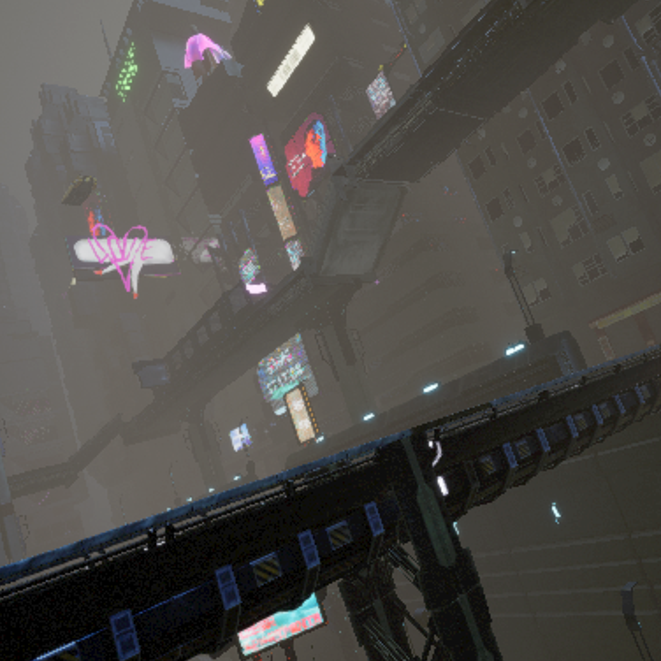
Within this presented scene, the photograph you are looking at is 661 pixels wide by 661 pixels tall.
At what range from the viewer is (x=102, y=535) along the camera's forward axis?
6.69m

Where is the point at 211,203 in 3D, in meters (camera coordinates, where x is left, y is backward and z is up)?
(13.21, -66.81, 14.59)

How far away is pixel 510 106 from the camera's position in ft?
113

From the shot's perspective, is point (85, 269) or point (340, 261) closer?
point (340, 261)

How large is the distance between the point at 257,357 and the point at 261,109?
24.3 m

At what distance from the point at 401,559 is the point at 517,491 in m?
15.3

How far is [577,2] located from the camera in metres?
22.1

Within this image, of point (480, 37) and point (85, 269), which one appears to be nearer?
point (480, 37)

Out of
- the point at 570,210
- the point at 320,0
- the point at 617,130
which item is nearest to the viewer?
the point at 617,130

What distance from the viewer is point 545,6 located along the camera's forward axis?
71.4 feet

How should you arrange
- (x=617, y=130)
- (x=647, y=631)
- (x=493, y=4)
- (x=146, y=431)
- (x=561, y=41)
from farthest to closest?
(x=146, y=431) > (x=617, y=130) > (x=561, y=41) > (x=493, y=4) > (x=647, y=631)

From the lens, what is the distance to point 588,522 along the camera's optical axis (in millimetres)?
21351

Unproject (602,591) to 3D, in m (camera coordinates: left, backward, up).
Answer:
(-10.75, -20.97, -10.32)

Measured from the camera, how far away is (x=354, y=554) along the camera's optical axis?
30.8ft

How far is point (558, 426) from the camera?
1324 centimetres

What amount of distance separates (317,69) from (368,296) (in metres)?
20.5

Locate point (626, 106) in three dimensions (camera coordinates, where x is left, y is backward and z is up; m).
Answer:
(-15.96, -28.69, 12.05)

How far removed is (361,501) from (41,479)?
55088 millimetres

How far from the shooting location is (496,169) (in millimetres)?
33976

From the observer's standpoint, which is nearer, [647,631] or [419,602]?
[647,631]

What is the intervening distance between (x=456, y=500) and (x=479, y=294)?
33.3 m

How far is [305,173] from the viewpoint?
4825 cm

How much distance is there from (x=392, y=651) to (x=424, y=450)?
4.03 metres
